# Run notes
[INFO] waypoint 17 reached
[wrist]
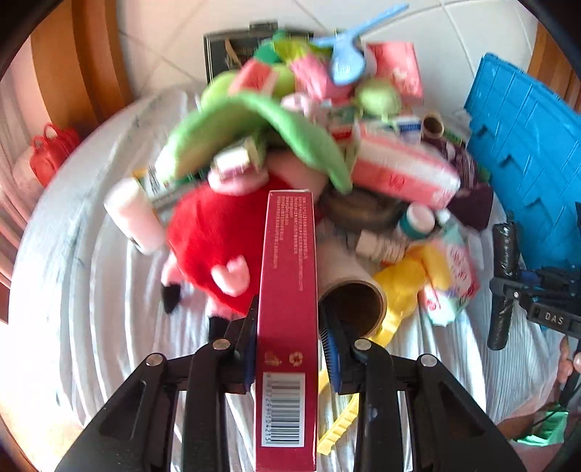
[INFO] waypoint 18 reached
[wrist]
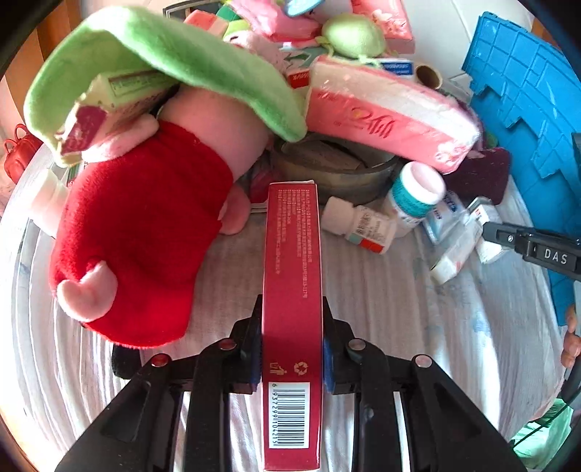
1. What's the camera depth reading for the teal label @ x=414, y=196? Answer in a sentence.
It's roughly 0.129 m from the lens.
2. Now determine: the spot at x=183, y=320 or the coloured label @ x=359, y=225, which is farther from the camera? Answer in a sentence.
My answer is the coloured label @ x=359, y=225.
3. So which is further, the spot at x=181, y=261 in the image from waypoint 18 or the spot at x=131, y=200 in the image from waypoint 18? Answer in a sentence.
I'd go with the spot at x=181, y=261 in the image from waypoint 18.
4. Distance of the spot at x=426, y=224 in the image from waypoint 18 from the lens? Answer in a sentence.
It's about 0.167 m away.
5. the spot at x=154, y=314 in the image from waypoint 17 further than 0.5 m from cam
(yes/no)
no
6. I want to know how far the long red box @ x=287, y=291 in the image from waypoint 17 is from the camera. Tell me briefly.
Roughly 0.098 m from the viewpoint.
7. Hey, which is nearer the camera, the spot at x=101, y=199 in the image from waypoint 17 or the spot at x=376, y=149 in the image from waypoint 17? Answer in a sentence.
The spot at x=376, y=149 in the image from waypoint 17 is closest.
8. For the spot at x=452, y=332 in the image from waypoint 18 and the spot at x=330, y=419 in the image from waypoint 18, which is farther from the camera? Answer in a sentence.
It's the spot at x=452, y=332 in the image from waypoint 18.
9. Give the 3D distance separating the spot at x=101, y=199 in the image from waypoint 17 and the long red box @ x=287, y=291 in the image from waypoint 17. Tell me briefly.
Around 0.360 m.
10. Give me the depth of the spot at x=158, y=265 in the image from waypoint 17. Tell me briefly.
0.216 m, roughly.
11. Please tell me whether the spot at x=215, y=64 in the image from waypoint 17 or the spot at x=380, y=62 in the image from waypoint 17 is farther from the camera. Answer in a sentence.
The spot at x=215, y=64 in the image from waypoint 17 is further.
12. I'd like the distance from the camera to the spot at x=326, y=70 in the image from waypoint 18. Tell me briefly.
About 0.098 m from the camera.
